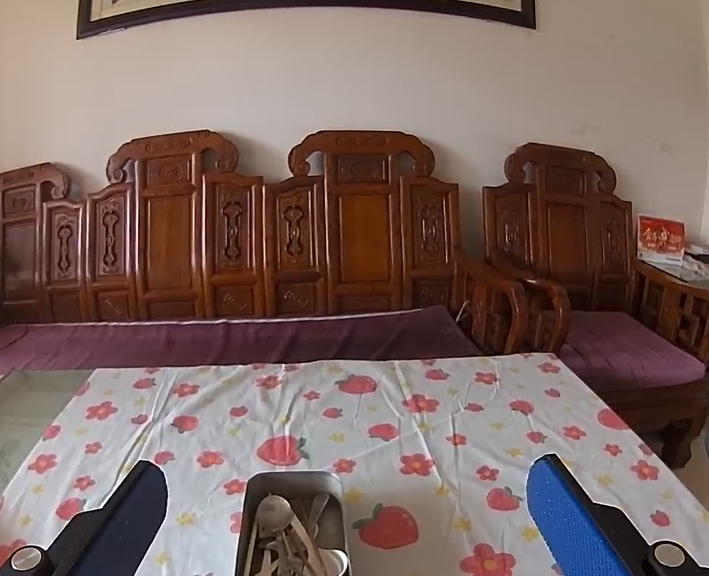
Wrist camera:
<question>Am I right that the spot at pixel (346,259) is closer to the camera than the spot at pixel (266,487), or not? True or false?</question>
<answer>False.</answer>
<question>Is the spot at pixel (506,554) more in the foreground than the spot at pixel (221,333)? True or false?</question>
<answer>True.</answer>
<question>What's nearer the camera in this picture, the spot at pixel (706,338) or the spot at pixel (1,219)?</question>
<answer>spot at pixel (706,338)</answer>
